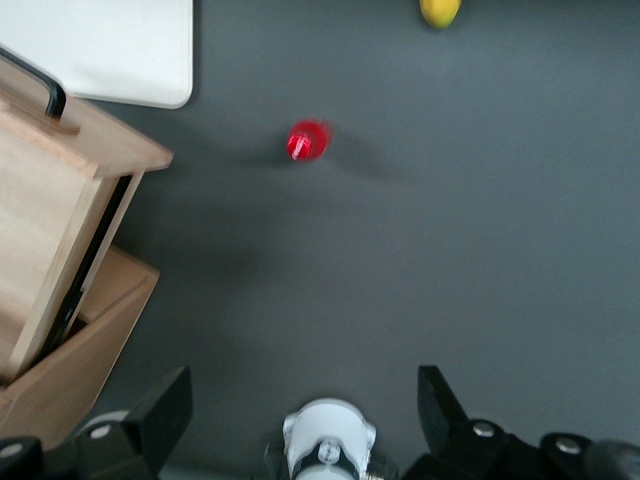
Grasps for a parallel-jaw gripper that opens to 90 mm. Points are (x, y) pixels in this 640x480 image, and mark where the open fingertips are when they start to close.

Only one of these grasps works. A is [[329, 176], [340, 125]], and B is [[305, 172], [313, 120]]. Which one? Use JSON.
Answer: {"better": "B", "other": "misses"}

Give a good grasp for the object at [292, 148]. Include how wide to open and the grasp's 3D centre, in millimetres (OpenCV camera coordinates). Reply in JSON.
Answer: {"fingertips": [[307, 170], [308, 120]], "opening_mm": 65, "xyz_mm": [-22, -126, 514]}

